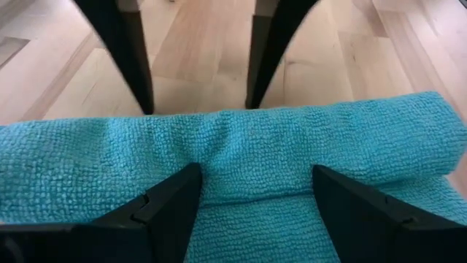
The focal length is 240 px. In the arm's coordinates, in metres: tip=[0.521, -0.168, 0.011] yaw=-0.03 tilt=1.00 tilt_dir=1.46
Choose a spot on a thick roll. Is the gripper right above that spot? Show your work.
Thick roll: at (306, 139)
Spot straight below the gripper: (257, 175)
Error right in the picture ≈ 0.022 m
Error up in the picture ≈ 0.014 m
Picture right, in the arm's axes = (cos(yaw), sin(yaw)) = (cos(-0.03), sin(-0.03)) = (1.000, -0.030)
Picture up, in the arm's axes = (-sin(yaw), cos(yaw)) = (0.030, 1.000)
Move = error right × picture right + error up × picture up = 0.022 × (1.000, -0.030) + 0.014 × (0.030, 1.000) = (0.022, 0.013) m
Target = tip + move = (0.521, -0.168) + (0.022, 0.013) = (0.543, -0.155) m
Length of the move = √(0.022² + 0.013²) = 0.026 m
Lined up (within 0.02 m)? 0.026 ≥ 0.02, so no
